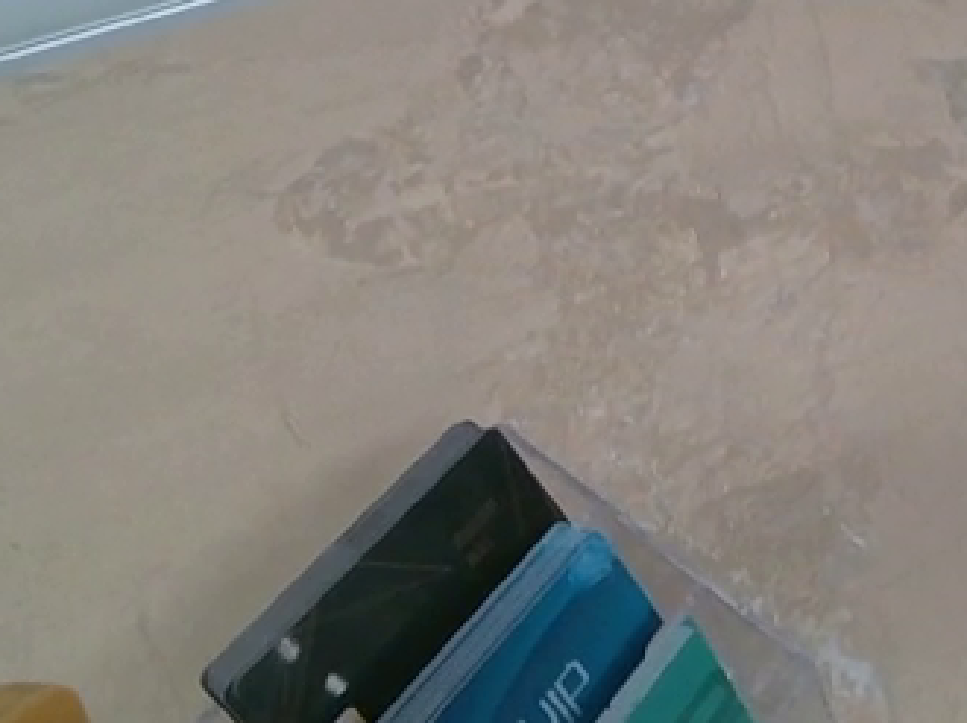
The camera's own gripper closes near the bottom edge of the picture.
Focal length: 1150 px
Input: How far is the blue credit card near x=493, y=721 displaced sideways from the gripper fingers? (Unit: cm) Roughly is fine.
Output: left: 4 cm
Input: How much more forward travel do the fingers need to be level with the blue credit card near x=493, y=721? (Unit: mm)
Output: ~121 mm
